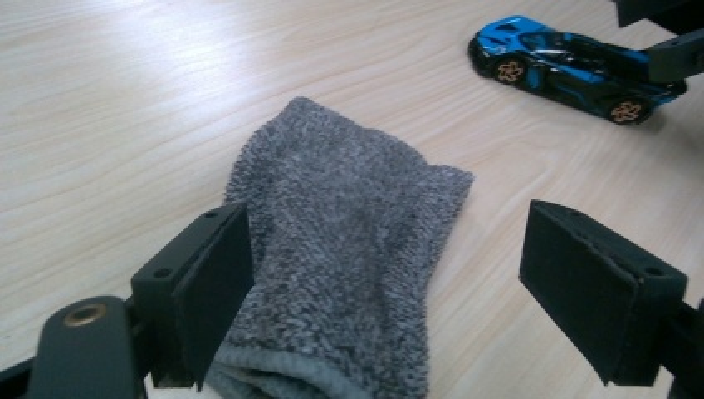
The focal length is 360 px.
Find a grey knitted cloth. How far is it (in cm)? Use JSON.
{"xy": [352, 205], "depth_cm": 13.4}
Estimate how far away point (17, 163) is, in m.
0.169
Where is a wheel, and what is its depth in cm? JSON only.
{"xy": [508, 67], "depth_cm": 26.7}
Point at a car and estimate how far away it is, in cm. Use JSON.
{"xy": [585, 72], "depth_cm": 25.9}
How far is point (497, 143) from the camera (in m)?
0.235
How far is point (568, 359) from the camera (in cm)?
15.8
